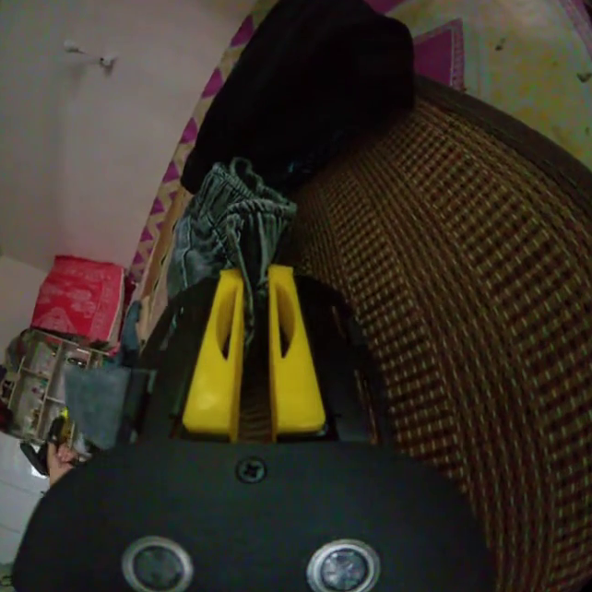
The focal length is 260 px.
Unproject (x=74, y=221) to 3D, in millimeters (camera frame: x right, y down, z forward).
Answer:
(-2759, -878, 2430)

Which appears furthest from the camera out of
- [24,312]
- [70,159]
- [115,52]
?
[24,312]

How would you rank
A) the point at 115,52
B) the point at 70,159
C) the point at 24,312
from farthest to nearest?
the point at 24,312 > the point at 70,159 > the point at 115,52

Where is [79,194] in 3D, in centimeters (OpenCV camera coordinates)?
(-242.8, -111.4, 215.7)

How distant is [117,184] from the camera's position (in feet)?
7.227

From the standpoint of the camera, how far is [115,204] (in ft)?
7.833

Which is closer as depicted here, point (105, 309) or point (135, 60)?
point (135, 60)

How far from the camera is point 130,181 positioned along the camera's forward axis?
2.211 meters

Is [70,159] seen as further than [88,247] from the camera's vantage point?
No

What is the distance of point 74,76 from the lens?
46.54 inches

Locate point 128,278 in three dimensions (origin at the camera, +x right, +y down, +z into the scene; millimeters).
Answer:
(-2466, -209, 3369)

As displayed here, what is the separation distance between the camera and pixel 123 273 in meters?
3.226

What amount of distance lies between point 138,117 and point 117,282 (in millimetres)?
2311

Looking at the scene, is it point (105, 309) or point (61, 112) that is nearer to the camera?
point (61, 112)

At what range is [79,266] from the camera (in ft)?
9.561

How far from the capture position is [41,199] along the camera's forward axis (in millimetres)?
2044

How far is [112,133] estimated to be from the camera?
5.718ft

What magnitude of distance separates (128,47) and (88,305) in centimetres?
310.9

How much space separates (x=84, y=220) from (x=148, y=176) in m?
1.170

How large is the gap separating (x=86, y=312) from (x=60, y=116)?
245.6 cm

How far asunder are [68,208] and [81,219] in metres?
0.215

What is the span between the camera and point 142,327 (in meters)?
1.095

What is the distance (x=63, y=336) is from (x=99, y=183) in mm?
2126
